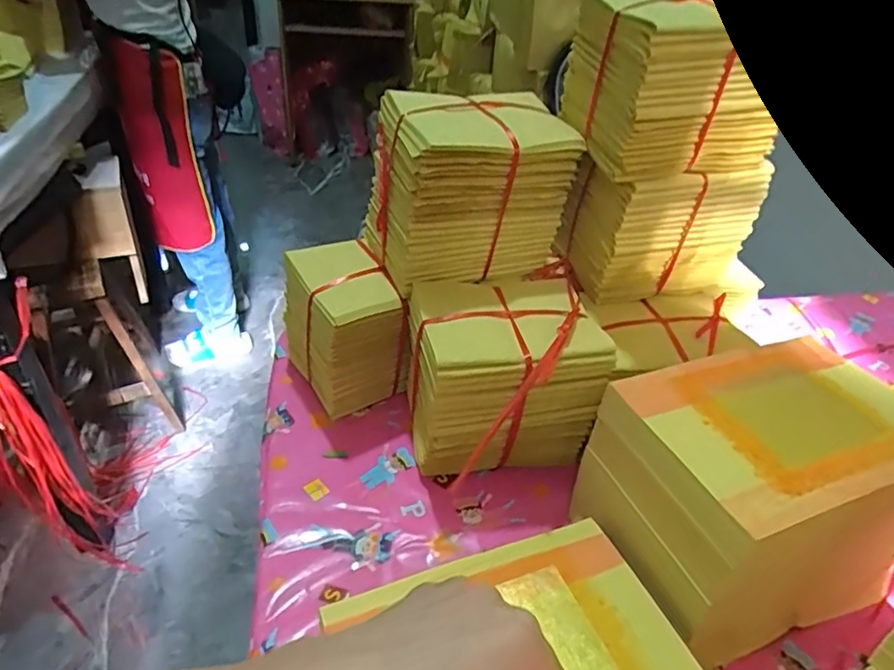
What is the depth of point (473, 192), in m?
0.53
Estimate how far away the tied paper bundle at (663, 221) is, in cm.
60.4
